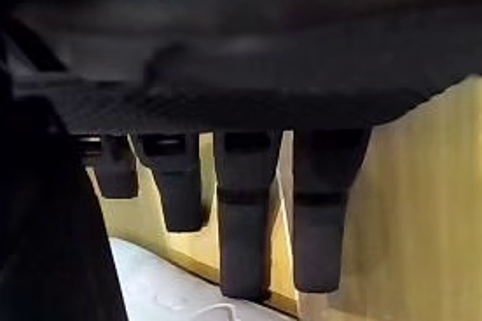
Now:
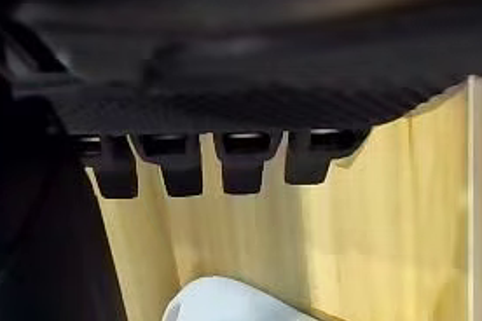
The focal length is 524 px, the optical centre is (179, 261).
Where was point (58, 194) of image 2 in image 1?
on the gripper
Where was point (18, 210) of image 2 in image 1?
on the gripper
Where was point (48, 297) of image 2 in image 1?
on the gripper
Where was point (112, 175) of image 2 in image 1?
on the gripper
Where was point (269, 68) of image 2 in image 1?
on the gripper
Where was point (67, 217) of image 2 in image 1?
on the gripper
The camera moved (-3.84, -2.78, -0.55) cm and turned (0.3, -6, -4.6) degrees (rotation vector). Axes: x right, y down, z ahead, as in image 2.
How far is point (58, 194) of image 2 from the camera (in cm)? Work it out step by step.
In image 1: it moves with the camera, so can't triangulate
Depth by eye ≈ 6.3 cm
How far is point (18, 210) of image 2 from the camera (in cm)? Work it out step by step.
In image 1: it moves with the camera, so can't triangulate
Depth by eye ≈ 5.4 cm
